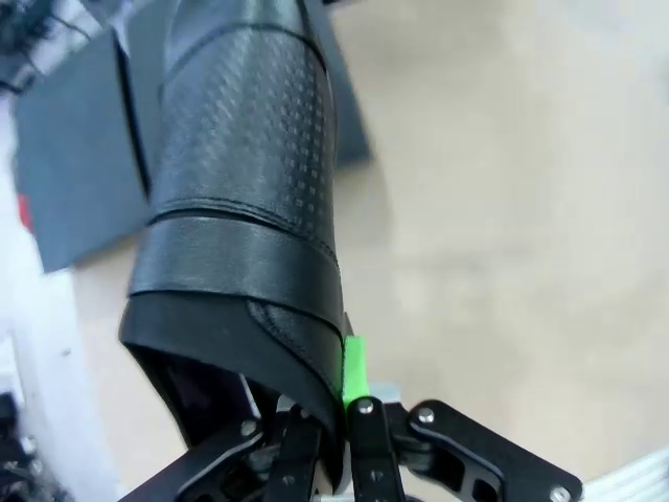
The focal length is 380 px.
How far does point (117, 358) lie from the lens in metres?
0.421

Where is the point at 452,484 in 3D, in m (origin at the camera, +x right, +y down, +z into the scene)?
(0.032, 0.063, 0.089)

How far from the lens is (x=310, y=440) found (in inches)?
3.64

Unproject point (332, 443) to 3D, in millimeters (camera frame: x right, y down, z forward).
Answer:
(-1, 54, 101)

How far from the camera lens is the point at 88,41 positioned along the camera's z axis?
0.330 m

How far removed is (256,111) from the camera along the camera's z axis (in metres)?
0.111

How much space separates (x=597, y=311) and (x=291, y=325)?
0.341 metres

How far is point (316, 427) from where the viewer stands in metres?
0.098

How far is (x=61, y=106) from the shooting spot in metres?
0.350

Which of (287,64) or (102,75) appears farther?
(102,75)

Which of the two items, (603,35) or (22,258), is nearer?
(603,35)

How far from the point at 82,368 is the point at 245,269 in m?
2.011

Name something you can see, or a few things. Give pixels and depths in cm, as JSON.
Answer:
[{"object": "perforated black leather shoe", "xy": [246, 188], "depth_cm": 10.2}]

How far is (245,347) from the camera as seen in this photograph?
0.090 m

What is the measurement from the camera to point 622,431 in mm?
286

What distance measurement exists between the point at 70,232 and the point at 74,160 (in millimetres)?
86

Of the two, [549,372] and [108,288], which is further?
[108,288]

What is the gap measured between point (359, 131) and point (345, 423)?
10.12 inches
